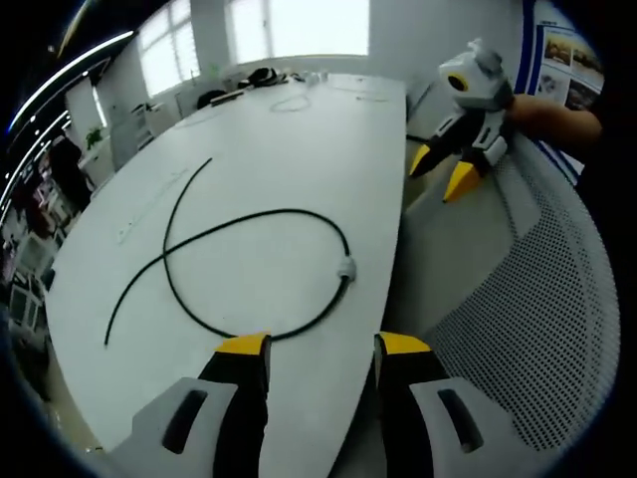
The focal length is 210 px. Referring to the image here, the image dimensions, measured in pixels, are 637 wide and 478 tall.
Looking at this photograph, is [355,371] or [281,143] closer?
[355,371]

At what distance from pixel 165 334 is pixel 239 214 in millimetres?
244

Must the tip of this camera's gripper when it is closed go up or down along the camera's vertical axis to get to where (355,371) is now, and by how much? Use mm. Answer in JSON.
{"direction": "down", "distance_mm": 91}

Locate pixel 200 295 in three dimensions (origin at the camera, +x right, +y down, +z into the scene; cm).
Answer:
(-17.9, 7.9, 26.6)

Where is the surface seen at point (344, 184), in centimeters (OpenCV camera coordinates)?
(4.5, -11.1, 40.0)

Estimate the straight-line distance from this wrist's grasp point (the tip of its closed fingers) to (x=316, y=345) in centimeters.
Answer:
12.9

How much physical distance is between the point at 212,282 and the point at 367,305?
0.22 meters

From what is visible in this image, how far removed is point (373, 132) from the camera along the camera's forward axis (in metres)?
0.56

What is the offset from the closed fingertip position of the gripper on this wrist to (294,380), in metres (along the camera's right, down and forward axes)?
(-0.035, 0.101, 0.086)

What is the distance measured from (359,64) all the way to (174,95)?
256.5cm

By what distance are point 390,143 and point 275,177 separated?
32.8 centimetres

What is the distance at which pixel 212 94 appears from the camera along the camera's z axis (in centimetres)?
104.5

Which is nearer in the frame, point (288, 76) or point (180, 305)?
point (180, 305)

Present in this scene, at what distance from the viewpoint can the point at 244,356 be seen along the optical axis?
8.0cm

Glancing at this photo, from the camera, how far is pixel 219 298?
0.26 metres

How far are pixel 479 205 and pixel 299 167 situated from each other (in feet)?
1.19

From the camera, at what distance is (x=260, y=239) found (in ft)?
1.06

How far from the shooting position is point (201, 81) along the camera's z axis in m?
1.85

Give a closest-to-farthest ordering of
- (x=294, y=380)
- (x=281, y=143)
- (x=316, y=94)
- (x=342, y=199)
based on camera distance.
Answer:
1. (x=294, y=380)
2. (x=342, y=199)
3. (x=281, y=143)
4. (x=316, y=94)

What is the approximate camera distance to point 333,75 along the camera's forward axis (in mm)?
1335

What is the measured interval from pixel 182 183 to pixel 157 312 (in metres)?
0.34

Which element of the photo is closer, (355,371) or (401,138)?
(355,371)

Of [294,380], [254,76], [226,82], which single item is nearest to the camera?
[294,380]

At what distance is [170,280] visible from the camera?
273 mm

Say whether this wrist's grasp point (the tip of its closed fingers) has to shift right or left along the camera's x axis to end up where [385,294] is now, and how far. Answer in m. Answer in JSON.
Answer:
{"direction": "right", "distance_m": 0.081}

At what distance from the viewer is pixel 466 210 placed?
0.679 feet

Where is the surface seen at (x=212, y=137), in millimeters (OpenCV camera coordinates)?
(-389, -368, 609)
